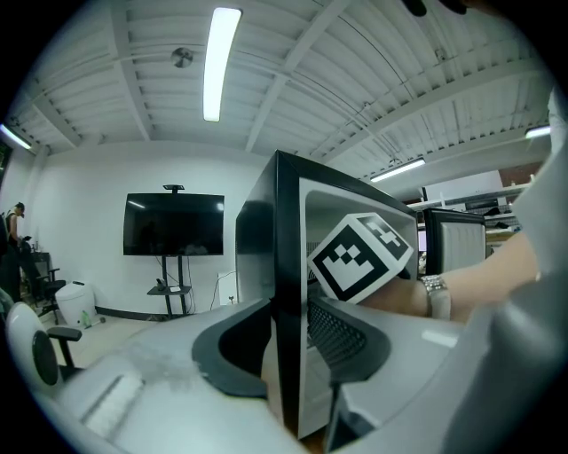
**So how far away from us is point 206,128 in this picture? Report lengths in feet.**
5.2 ft.

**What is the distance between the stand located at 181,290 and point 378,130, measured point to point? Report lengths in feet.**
11.0 ft.

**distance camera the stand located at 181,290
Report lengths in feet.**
3.9 ft.

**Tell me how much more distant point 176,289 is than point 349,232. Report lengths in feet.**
3.5 ft.

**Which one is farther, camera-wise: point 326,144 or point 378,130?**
Point 326,144.

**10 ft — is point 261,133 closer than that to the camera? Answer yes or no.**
Yes.

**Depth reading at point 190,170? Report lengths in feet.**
5.5 ft.

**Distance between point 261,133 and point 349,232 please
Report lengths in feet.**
8.1 ft.

